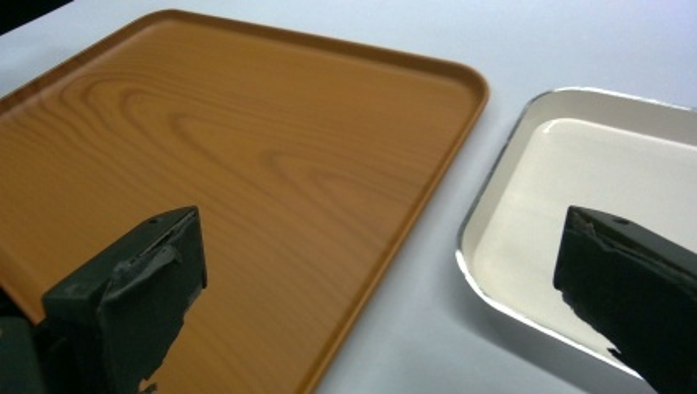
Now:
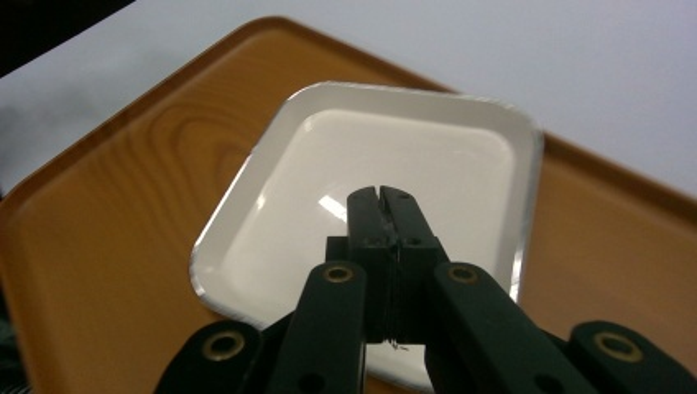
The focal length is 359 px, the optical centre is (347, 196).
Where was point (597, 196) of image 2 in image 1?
[384, 71]
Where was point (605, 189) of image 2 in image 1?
[388, 67]
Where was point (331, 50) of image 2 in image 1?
[213, 25]
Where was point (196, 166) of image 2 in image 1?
[106, 107]
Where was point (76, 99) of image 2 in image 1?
out of view
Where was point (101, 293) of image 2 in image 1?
[24, 194]
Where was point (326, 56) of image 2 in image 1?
[209, 30]
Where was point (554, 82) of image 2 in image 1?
[365, 25]
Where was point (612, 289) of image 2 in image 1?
[389, 111]
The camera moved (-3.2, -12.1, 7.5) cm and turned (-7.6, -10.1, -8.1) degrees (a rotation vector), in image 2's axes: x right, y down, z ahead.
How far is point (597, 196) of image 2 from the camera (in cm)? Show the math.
Match in image 1: (384, 71)
Lens distortion: small
Without the rotation = (384, 71) rotated by (7.6, 10.1, 8.1) degrees = (477, 20)
Disparity in y = 20 - 196 = -176 px
Pixels from centre = 20 - 196 = -176 px
Depth = (focal length · move down - pixels from centre · move ahead) / disparity = (359 · (-12.1) - (-176) · 7.5) / (-176) = (-4343.9 - (-1320)) / (-176) = -3023.9 / (-176) = 17.2 cm
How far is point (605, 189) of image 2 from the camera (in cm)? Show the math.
Match in image 1: (388, 67)
Lens distortion: small
Without the rotation = (388, 67) rotated by (7.6, 10.1, 8.1) degrees = (482, 16)
Disparity in y = 16 - 189 = -173 px
Pixels from centre = 16 - 196 = -180 px
Depth = (focal length · move down - pixels from centre · move ahead) / disparity = (359 · (-12.1) - (-180) · 7.5) / (-173) = (-4343.9 - (-1350)) / (-173) = -2993.9 / (-173) = 17.3 cm
